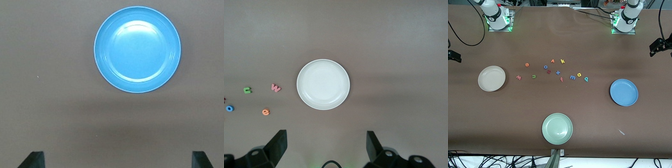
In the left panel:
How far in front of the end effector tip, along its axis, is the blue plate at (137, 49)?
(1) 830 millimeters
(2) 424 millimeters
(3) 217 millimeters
(2)
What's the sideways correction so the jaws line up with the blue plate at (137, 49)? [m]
0.016 meters right
